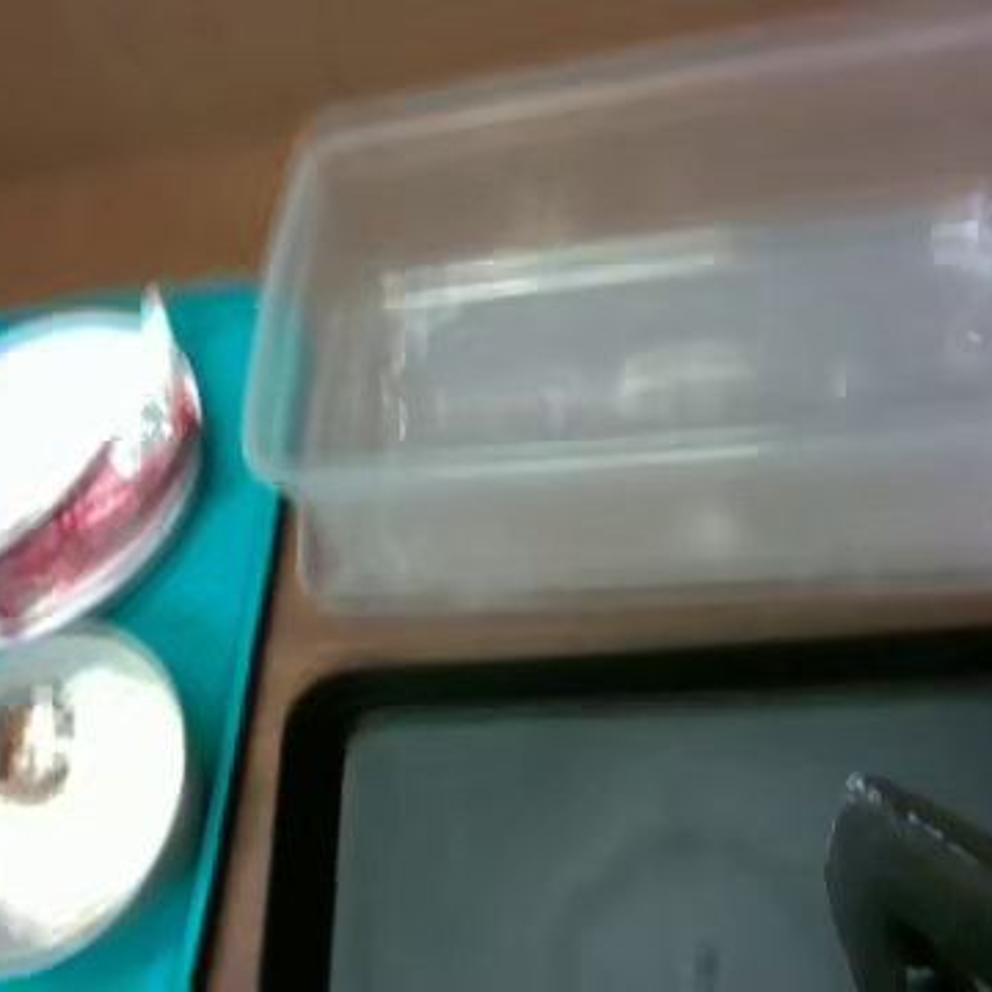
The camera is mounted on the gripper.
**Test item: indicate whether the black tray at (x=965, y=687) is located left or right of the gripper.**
right

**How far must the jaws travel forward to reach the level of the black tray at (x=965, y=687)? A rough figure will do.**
7 in

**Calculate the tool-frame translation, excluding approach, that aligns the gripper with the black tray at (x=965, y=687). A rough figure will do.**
right 8 in, down 4 in

